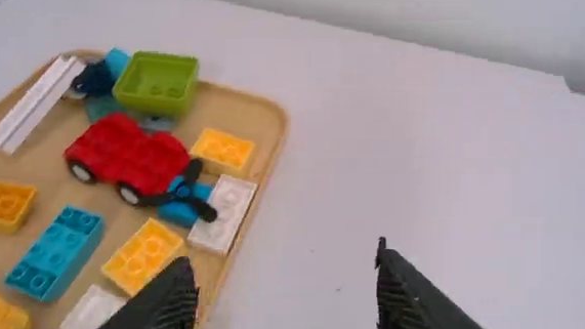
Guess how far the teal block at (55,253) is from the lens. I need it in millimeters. Somewhere near 271 millimeters.
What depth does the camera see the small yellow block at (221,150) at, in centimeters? Looks like 34.3 centimeters.
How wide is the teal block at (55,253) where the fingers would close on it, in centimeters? I'd put it at 3.7 centimeters.
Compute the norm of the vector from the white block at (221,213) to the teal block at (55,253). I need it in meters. Just about 0.117 meters.
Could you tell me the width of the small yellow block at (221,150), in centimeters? About 4.9 centimeters across.
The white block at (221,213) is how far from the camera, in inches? Estimated at 12.3 inches.
